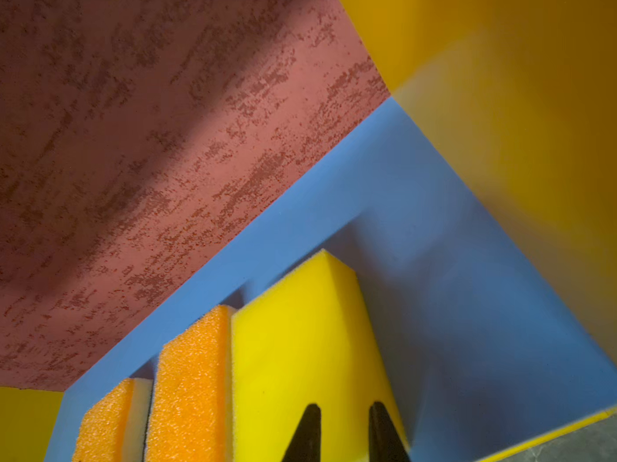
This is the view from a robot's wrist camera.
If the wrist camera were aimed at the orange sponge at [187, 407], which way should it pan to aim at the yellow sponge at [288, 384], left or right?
right
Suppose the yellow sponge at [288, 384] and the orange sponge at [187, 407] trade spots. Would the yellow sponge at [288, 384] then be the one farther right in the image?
no
